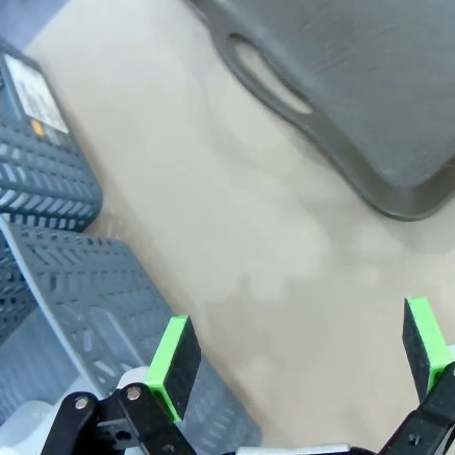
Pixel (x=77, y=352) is 13 cm above the table.
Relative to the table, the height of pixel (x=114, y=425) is 17 cm.
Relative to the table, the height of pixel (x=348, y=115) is 0 cm.
